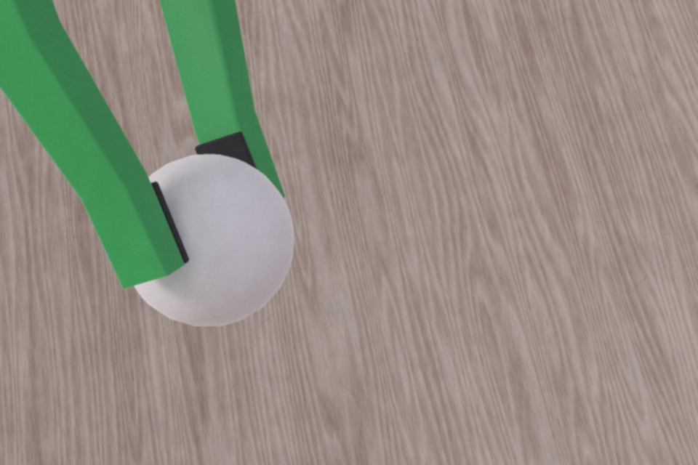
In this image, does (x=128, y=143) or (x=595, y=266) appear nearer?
(x=128, y=143)

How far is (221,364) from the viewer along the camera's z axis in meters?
2.059

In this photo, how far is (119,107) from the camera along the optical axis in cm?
227.5

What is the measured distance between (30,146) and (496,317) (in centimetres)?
51.6

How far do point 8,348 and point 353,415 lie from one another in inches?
13.19

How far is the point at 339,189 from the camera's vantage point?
2.209 metres

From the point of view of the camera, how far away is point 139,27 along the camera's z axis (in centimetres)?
235.5

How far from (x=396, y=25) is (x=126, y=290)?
465 mm

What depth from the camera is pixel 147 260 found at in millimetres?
509

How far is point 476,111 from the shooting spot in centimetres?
228.7

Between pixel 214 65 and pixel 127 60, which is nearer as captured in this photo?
pixel 214 65

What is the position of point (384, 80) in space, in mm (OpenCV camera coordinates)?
(37, -162, 2313)

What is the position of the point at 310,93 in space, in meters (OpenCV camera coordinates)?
(-0.041, -0.147, 2.297)

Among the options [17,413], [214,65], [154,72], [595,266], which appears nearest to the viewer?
[214,65]

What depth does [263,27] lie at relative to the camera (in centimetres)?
236.0

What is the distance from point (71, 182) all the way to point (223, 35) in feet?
0.232

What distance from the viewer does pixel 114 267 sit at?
513 millimetres
